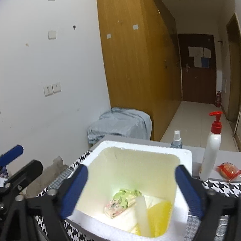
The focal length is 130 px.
the spray bottle near 176,139 camera distance (cm) ... 32.7
distance camera to the pump bottle near 212,149 (cm) ... 24.2
sensor-to-red snack packet near 228,171 distance (cm) ... 25.4
